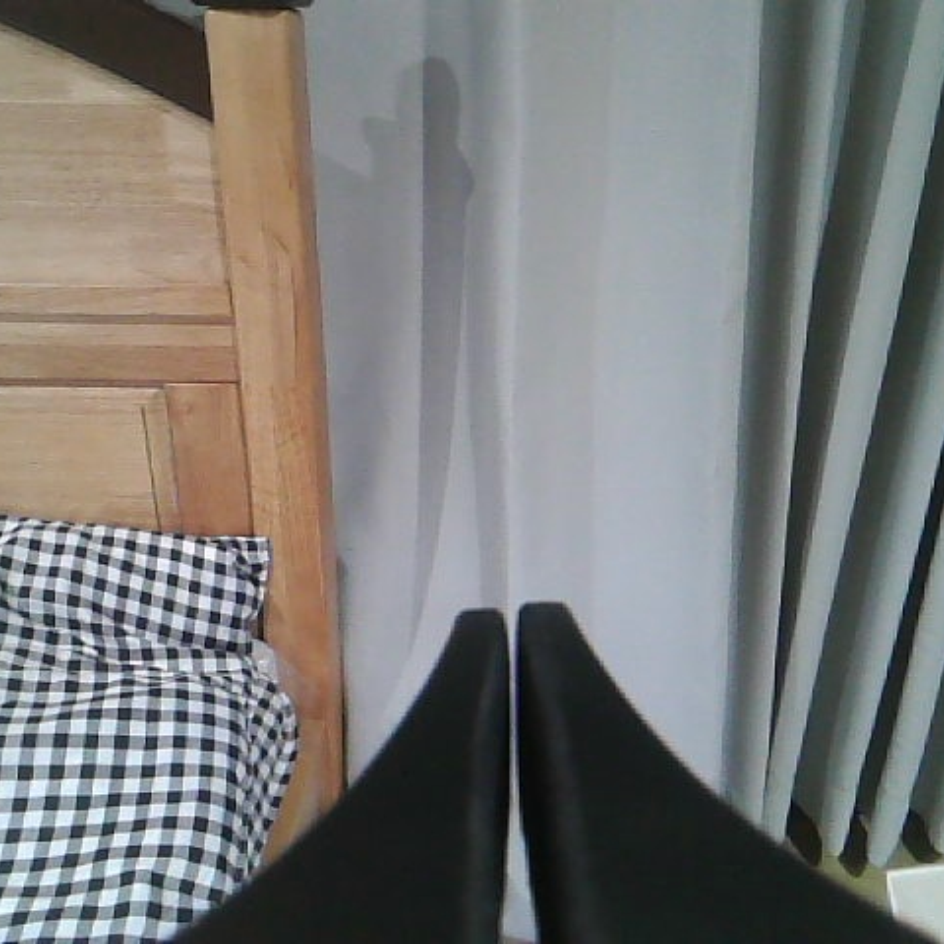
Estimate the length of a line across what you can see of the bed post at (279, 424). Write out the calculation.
Real size ≈ 7.0 cm
Endpoints: (243, 426), (326, 422)
Size in the image = √((326 - 243)² + (426 - 422)²) = 83 px
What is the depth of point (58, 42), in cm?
73.4
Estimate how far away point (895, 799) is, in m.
1.23
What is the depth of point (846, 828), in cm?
126.0
